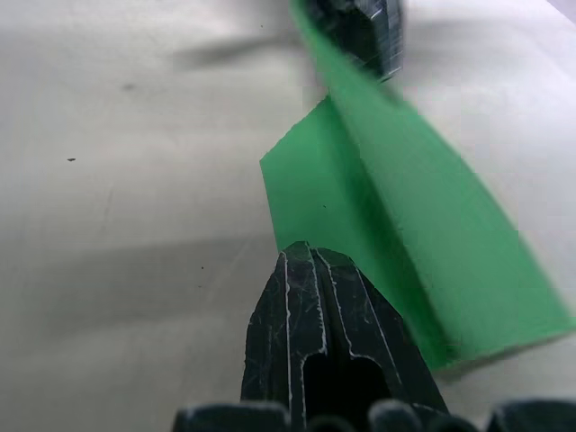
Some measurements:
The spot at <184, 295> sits 8.7 cm from the camera.
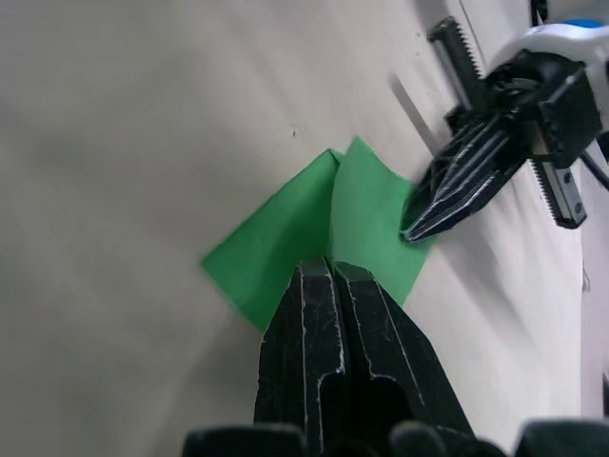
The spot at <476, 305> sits 18.4 cm from the camera.
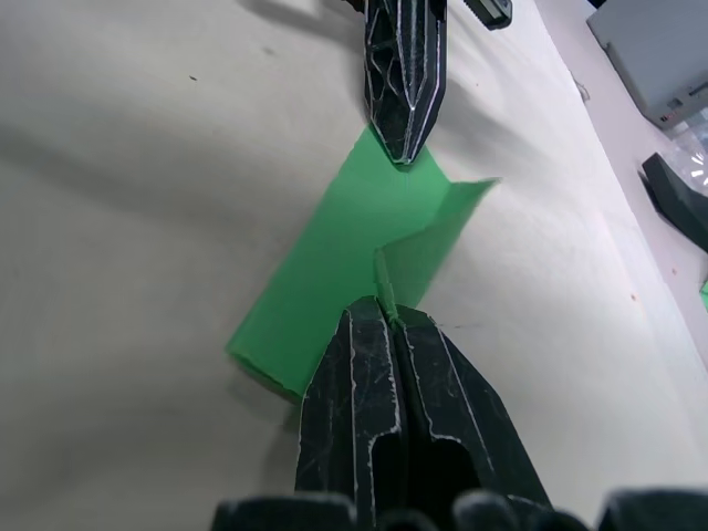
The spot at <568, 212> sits 24.4 cm from the camera.
